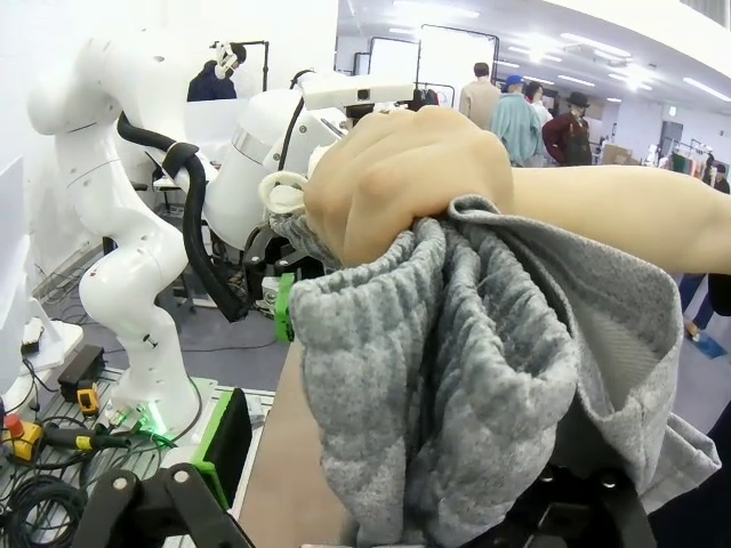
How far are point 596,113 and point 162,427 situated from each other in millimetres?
5878

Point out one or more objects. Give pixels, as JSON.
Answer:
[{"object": "pants", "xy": [458, 365]}]

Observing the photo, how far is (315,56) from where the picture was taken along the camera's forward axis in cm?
348.3

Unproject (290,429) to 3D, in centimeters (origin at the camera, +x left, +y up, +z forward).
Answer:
(12.1, -23.5, 63.1)

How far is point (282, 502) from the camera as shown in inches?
19.91

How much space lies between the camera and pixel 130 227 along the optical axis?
615 millimetres

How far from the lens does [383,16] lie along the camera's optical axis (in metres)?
4.20

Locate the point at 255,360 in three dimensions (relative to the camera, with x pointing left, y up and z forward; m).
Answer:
(0.603, -0.415, 2.175)

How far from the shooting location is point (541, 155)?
3.50m

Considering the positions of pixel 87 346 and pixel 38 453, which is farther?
pixel 87 346

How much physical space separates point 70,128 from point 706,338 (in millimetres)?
3752

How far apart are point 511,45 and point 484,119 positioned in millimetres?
1789

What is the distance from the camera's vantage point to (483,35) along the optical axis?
3.77m

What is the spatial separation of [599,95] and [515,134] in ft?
8.10

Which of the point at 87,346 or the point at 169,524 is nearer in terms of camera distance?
the point at 169,524

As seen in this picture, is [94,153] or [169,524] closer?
[169,524]

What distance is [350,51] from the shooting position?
181.96 inches

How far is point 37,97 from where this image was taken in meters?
0.43
